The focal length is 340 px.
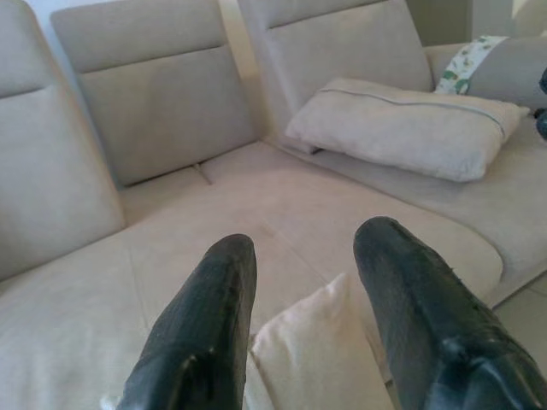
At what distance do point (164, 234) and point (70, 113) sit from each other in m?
0.399

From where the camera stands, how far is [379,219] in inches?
3.99

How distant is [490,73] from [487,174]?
0.493 metres

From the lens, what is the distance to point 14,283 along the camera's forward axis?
784mm

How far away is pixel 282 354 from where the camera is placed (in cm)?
33.4

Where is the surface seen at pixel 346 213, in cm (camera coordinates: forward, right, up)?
(73.4, 15.8, -1.5)

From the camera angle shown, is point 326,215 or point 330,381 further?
point 326,215

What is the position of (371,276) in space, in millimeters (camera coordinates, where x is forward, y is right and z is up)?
(91, 26, -19)

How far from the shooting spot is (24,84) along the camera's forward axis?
2.699 ft

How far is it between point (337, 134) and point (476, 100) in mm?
336

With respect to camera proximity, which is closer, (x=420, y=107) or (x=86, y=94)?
(x=420, y=107)

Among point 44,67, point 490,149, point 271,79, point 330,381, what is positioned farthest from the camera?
point 271,79

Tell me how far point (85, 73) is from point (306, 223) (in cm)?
96.0

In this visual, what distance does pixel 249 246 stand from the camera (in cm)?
9.6

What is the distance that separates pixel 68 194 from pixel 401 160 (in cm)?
81.4

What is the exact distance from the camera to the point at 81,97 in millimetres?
1191

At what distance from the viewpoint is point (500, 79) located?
1030 millimetres

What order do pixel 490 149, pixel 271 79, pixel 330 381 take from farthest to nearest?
pixel 271 79 → pixel 490 149 → pixel 330 381

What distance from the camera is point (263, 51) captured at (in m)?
1.067

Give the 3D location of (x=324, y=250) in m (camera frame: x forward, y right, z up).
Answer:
(0.638, 0.096, -0.081)

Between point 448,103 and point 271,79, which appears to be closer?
point 448,103

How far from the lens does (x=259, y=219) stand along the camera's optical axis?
777mm

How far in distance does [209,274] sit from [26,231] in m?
0.950
